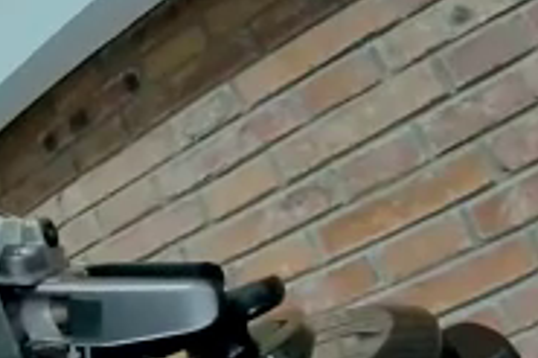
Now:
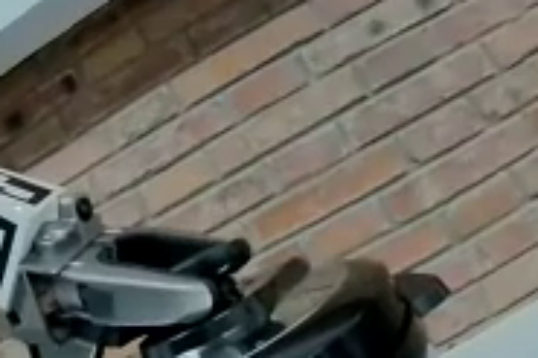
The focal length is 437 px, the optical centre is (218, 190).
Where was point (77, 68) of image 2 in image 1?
[139, 66]
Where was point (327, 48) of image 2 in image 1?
[404, 39]
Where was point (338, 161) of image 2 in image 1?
[416, 167]
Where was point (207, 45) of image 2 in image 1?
[273, 38]
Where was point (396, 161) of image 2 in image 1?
[483, 169]
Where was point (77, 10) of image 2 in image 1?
[135, 6]
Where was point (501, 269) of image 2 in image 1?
out of view
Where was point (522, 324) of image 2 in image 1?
out of view
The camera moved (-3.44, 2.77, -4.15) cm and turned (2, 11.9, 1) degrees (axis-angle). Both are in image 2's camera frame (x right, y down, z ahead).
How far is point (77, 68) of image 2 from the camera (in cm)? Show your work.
Match in image 1: (139, 66)
Lens distortion: too large to triangulate
Depth ≈ 67.5 cm
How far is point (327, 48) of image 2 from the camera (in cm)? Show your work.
Match in image 1: (404, 39)
Lens distortion: too large to triangulate
Depth ≈ 59.8 cm
